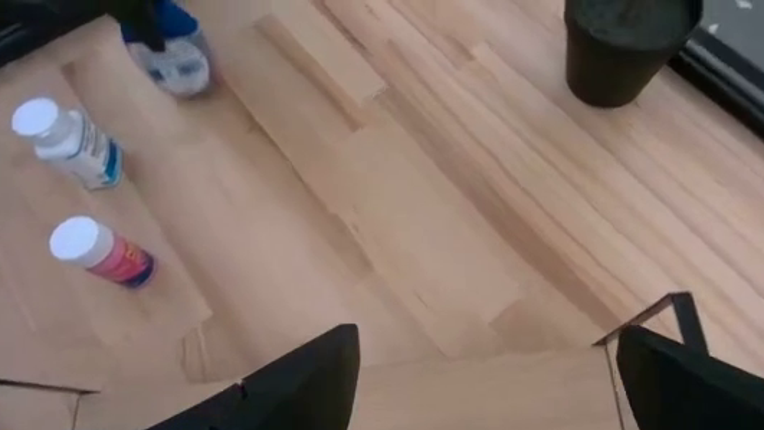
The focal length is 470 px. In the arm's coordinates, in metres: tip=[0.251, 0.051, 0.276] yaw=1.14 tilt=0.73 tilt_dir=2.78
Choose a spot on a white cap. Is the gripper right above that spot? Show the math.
White cap: pixel (81, 238)
Where the gripper would land: (483, 409)
Offset right in the picture ~ -0.313 m
Offset up in the picture ~ 0.126 m
Picture right, in the arm's axes = (cos(yaw), sin(yaw)) = (cos(1.14), sin(1.14)) = (0.418, 0.909)
Picture up, in the arm's axes = (-sin(yaw), cos(yaw)) = (-0.909, 0.418)
Move = offset right * picture right + offset up * picture up = -0.313 * (0.418, 0.909) + 0.126 * (-0.909, 0.418) = (-0.245, -0.232) m
Target = tip + move = (0.251, 0.051) + (-0.245, -0.232) = (0.006, -0.181) m
Length of the move = sqrt((-0.245)**2 + (-0.232)**2) = 0.337 m
Lined up (within 0.02 m)? 0.337 >= 0.02, so no
